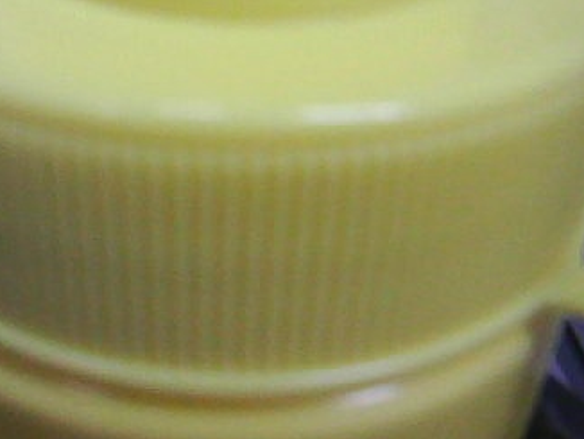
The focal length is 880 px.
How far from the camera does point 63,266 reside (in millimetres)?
52

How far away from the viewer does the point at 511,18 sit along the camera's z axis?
0.065 metres

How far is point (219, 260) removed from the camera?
51 millimetres

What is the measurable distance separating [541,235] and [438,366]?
0.039 ft

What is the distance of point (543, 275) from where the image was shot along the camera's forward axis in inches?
2.69

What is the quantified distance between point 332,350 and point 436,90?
17 mm

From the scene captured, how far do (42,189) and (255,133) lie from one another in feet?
0.042

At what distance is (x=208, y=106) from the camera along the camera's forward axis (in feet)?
0.156

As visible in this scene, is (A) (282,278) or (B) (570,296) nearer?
(A) (282,278)

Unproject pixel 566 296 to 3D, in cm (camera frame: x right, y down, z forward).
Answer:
(2.1, 0.6, 7.2)

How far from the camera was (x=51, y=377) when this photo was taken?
0.191 feet

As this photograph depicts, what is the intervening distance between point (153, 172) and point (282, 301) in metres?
0.012

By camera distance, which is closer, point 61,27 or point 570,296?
point 61,27

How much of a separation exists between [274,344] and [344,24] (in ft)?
0.069

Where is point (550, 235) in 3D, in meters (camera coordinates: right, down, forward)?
(0.019, 0.001, 0.067)

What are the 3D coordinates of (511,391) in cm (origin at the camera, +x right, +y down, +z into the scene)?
(1.7, 1.3, 7.2)

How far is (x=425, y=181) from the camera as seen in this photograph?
0.053 meters

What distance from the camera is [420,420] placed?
0.064 m

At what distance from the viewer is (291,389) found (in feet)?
0.189
